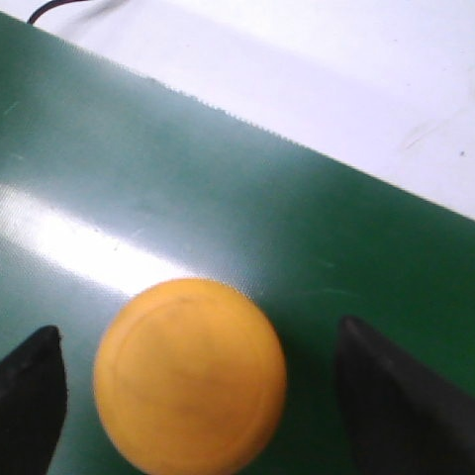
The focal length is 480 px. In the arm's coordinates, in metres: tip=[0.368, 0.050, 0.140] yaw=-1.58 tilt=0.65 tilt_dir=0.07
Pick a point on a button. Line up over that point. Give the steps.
Button: pixel (190, 373)
Spot straight below the gripper: (205, 358)
Error right in the image ~ -0.003 m
Error up in the image ~ -0.003 m
Image right, in the arm's axes = (cos(yaw), sin(yaw)) = (cos(-1.58), sin(-1.58)) = (-0.009, -1.000)
Image up, in the arm's axes = (-sin(yaw), cos(yaw)) = (1.000, -0.009)
Move = error right * image right + error up * image up = -0.003 * (-0.009, -1.000) + (-0.003) * (1.000, -0.009) = (-0.003, 0.003) m
Goal = tip + move = (0.368, 0.050) + (-0.003, 0.003) = (0.365, 0.053) m
Distance to move = sqrt((-0.003)**2 + 0.003**2) = 0.004 m
Already lined up (within 0.02 m)? 0.004 < 0.02, so yes
